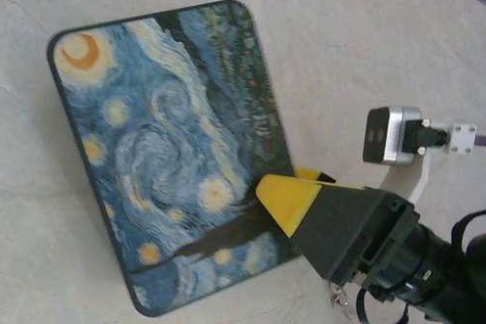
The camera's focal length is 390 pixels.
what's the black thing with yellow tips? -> It's a robot gripper.
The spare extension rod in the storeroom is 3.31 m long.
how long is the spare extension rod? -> The spare extension rod is 3.31 m long.
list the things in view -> Starry Night panel, robot gripper, small silver and black device, cables
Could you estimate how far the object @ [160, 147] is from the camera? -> The range from the camera to the object @ [160, 147] is 233 mm.
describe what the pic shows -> A black and yellow gripper is at the edge of a flat rounded rectangle printed with Van Gogh's Starry Night, on a pale grey surface with a small silver and black device nearby.
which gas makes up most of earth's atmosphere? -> Nitrogen
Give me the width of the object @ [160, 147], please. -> The object @ [160, 147] is roughly 131 mm across.
